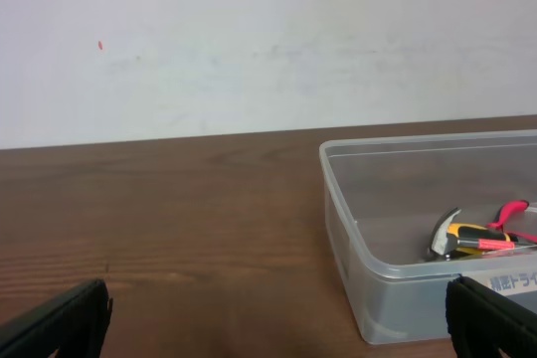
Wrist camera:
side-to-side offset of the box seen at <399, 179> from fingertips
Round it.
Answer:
13 centimeters to the right.
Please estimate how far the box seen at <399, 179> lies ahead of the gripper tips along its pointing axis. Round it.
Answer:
~26 centimeters.
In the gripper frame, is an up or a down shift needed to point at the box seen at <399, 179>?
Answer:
Down.
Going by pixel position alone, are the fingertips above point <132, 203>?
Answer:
No.
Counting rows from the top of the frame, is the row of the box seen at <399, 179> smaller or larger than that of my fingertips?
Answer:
Smaller.
